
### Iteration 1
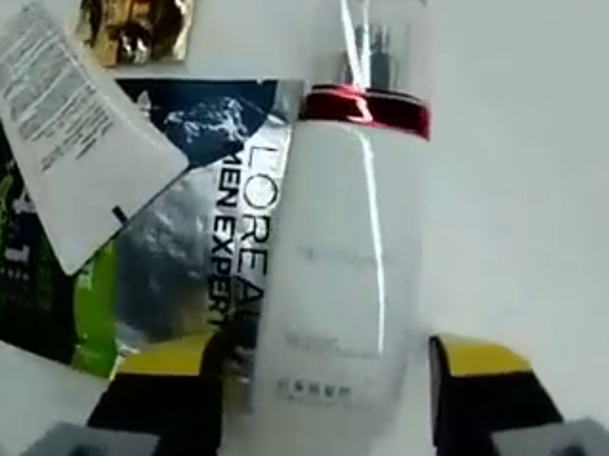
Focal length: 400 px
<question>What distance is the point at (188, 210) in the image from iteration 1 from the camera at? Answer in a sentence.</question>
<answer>The point at (188, 210) in the image from iteration 1 sits about 13.6 centimeters away.</answer>

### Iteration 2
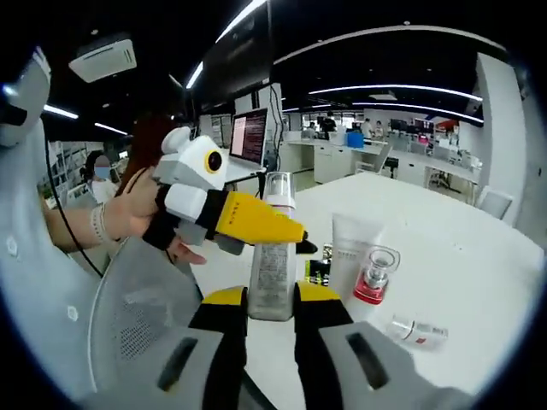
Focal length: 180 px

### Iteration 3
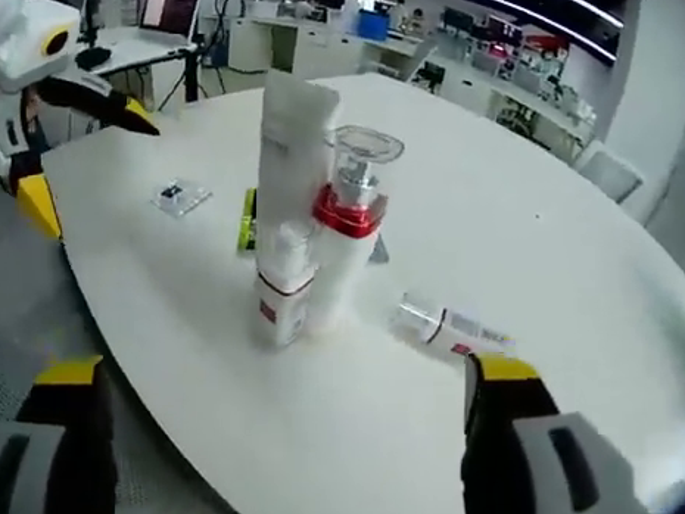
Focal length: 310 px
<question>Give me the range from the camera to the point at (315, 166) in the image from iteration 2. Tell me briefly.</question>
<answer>Maybe 312.6 centimeters.</answer>
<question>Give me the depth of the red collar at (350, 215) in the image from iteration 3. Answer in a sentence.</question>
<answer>It's about 16.7 centimeters away.</answer>

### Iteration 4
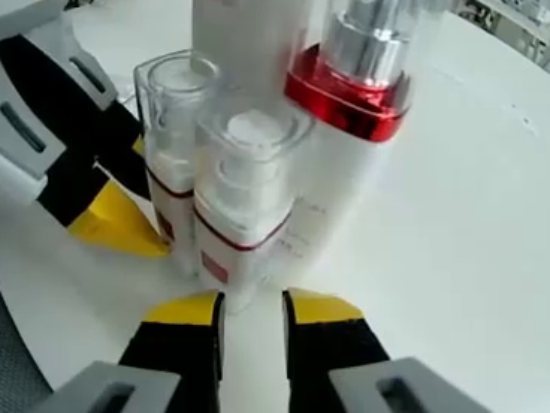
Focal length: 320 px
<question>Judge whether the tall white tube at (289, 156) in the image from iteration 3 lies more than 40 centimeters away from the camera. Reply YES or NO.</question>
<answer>NO.</answer>
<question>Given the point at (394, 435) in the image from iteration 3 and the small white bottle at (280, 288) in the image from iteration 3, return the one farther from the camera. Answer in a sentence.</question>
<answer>The point at (394, 435) in the image from iteration 3 is deeper.</answer>
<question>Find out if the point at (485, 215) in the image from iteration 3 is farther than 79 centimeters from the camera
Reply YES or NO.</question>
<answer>NO.</answer>
